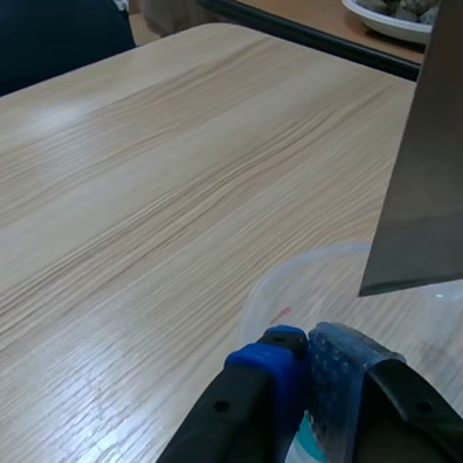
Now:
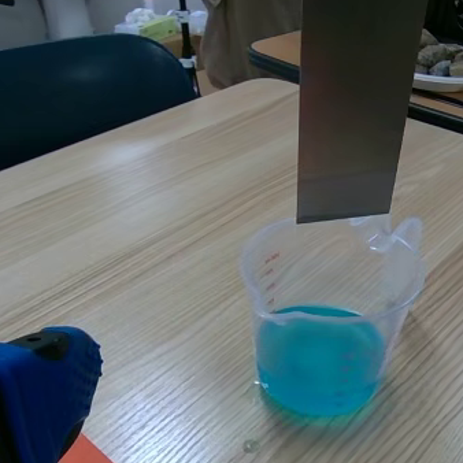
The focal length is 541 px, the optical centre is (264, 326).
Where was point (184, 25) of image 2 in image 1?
out of view
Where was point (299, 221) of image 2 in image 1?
[365, 292]
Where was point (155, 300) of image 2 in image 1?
[94, 353]
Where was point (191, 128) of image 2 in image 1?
[130, 87]
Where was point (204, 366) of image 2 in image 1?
out of view
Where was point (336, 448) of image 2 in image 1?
out of view
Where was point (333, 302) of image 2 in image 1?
hidden
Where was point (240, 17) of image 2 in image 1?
out of view
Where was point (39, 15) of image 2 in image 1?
out of view
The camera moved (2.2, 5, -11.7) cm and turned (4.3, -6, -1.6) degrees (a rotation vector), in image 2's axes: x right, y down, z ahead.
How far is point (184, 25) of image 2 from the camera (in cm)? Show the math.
Same point in image 1: out of view, so can't triangulate
Depth by eye ≈ 193.0 cm
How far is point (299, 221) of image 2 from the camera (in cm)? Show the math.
Same point in image 1: (365, 292)
Lens distortion: small
Without the rotation = (365, 292) rotated by (-4.3, 6, 1.6) degrees = (425, 336)
Disparity in x = 425 − 299 = 126 px
Pixels from centre = 425 − 264 = 161 px
Depth = (focal length × move right − pixels from centre × move ahead) ÷ disparity = (541 × 2.2 − 161 × (-11.7)) ÷ 126 = (1190.2 − (-1883.7)) ÷ 126 = 3073.9 ÷ 126 = 24.4 cm
